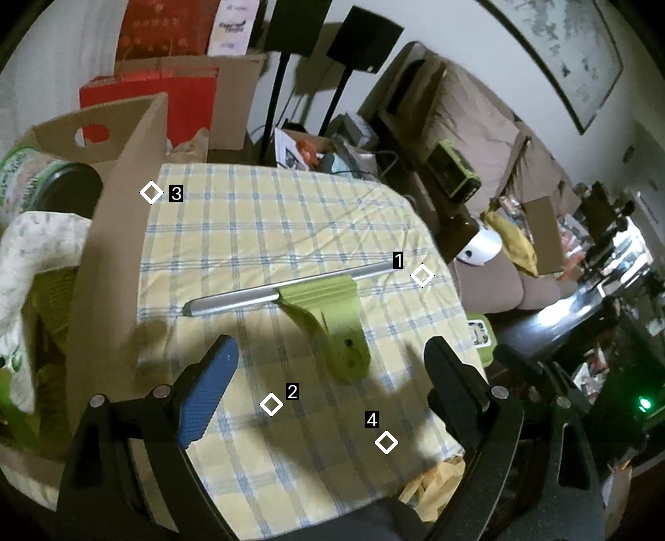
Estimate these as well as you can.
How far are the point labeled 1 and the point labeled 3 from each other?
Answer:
Approx. 34.1 cm
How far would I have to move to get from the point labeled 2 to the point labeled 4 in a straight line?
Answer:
Approx. 10.3 cm
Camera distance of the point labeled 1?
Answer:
Approx. 31.5 cm
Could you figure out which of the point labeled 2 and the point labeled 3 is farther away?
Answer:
The point labeled 3
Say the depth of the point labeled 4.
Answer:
Approx. 17.8 cm
